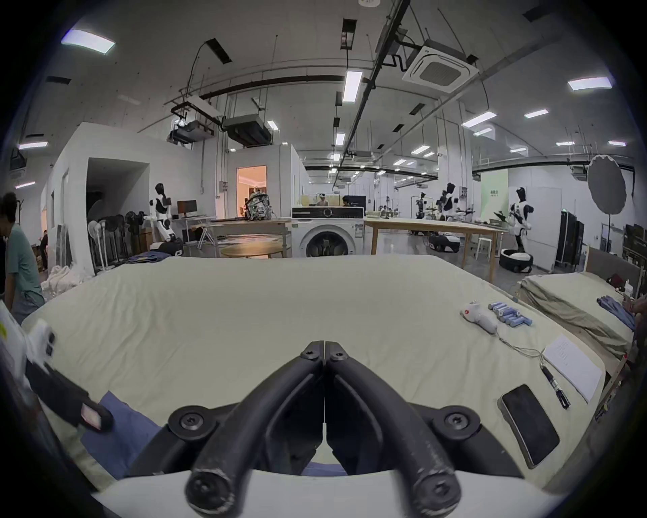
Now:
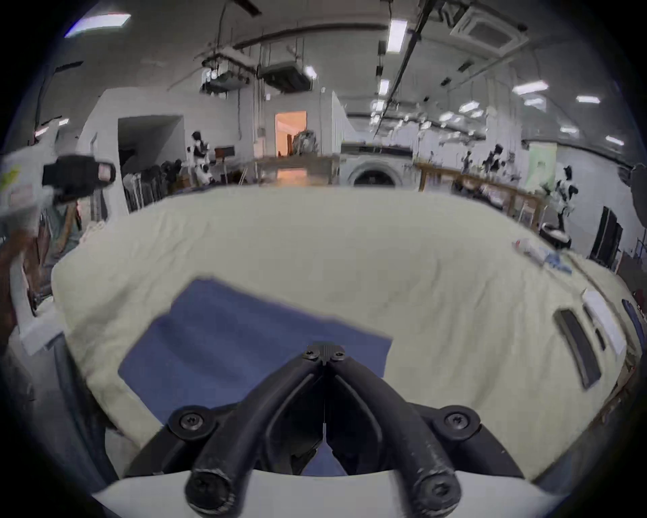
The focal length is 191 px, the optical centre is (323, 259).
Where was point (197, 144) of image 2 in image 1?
[160, 198]
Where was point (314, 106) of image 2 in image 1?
[274, 160]
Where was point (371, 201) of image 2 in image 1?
[314, 282]
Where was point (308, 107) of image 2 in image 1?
[268, 161]
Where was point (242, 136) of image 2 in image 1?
[205, 190]
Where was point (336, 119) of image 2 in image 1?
[295, 173]
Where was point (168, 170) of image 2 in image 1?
[132, 221]
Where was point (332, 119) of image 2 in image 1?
[291, 173]
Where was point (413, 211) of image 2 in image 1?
[356, 291]
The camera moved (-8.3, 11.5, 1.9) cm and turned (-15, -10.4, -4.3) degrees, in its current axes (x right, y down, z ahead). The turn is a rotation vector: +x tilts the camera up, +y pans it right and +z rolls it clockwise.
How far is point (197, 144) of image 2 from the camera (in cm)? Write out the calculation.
Same point in image 1: (160, 198)
Lens distortion: too large to triangulate
Depth ≈ 281.0 cm
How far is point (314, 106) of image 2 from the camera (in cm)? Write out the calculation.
Same point in image 1: (274, 160)
Lens distortion: too large to triangulate
Depth ≈ 492.5 cm
